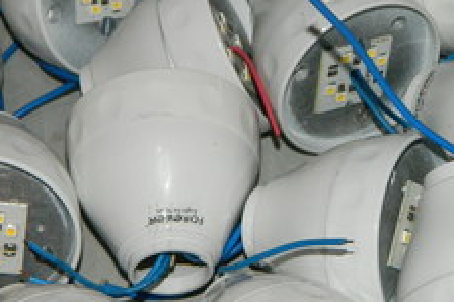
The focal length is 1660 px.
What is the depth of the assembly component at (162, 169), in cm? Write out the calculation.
Opposite edges: (162, 68), (162, 295)
Real size ≈ 7.2 cm
Size in the image = 295 - 68 = 227 px
Distance from the camera = focal length · real size / size in the image = 1660 · 7.2 / 227 = 52.7 cm
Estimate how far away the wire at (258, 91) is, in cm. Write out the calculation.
Opposite edges: (236, 44), (281, 137)
Real size ≈ 3.4 cm
Size in the image = √((281 - 236)² + (137 - 44)²) = 103 px
Distance from the camera = focal length · real size / size in the image = 1660 · 3.4 / 103 = 54.8 cm
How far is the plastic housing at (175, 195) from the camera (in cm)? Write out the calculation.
Opposite edges: (162, 68), (162, 296)
Real size ≈ 7.2 cm
Size in the image = 296 - 68 = 228 px
Distance from the camera = focal length · real size / size in the image = 1660 · 7.2 / 228 = 52.4 cm
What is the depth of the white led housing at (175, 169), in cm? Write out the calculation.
Opposite edges: (162, 68), (162, 296)
Real size ≈ 7.2 cm
Size in the image = 296 - 68 = 228 px
Distance from the camera = focal length · real size / size in the image = 1660 · 7.2 / 228 = 52.4 cm
